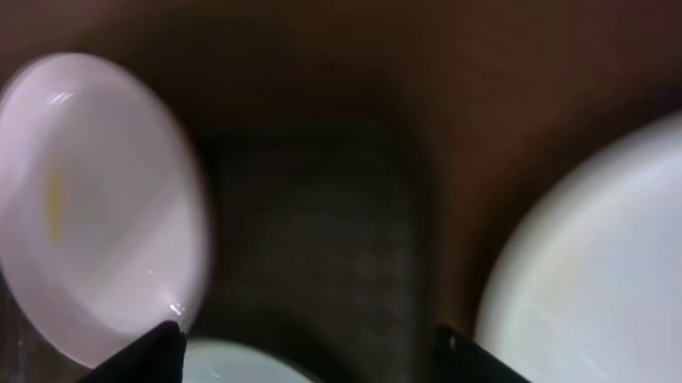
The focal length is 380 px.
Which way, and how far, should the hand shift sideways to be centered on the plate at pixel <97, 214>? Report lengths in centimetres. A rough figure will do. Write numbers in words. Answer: Left fourteen centimetres.
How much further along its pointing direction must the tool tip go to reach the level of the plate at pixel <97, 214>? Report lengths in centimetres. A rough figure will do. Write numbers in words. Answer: Sixteen centimetres.
